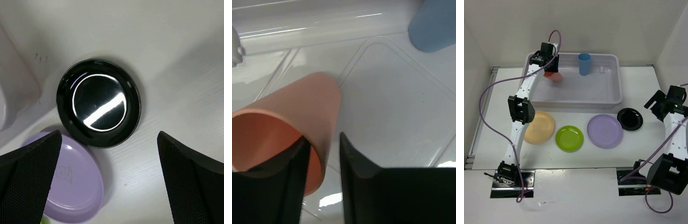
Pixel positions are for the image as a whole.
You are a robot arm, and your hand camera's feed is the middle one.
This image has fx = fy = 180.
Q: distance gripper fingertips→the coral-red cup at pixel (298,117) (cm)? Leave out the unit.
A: 3.7
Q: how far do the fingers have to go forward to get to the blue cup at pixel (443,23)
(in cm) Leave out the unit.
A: 11.5
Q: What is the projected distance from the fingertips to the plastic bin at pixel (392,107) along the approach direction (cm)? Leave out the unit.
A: 9.8
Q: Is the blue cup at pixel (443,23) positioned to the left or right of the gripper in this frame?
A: right
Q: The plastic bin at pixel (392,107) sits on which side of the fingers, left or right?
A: right
